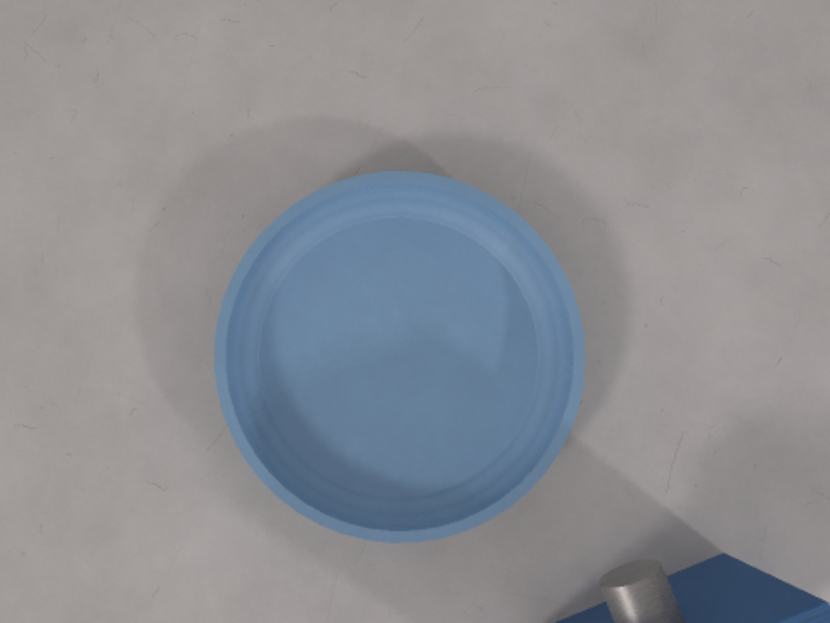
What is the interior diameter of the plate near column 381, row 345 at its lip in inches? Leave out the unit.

5.9

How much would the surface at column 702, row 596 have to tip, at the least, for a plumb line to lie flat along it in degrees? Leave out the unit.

0

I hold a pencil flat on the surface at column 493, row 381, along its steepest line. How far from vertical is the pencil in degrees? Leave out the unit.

90

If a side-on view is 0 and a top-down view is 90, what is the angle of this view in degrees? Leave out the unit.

84

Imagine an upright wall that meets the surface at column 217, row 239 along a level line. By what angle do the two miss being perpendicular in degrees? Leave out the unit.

0

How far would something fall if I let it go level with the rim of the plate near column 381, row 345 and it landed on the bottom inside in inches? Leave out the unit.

0.6

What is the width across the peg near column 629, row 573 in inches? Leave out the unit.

1.0

